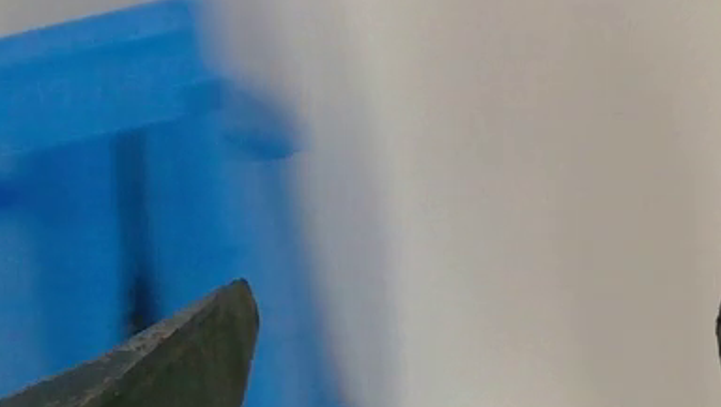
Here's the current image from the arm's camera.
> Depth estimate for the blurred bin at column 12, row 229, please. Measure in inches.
15.4
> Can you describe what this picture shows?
A blurry close-up shows a bright blue object, possibly a plastic bin, beside a plain pale surface, with a dark gripper fingertip at the lower left.
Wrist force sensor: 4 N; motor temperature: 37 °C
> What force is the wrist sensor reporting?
The wrist sensor is reporting a force of 4 N.
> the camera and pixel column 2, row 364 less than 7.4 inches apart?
no
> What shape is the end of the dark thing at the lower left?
It narrows to a blunt, slightly rounded tip.
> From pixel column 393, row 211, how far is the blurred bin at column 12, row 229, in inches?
6.7
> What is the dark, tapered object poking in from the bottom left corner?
Probably a gripper finger
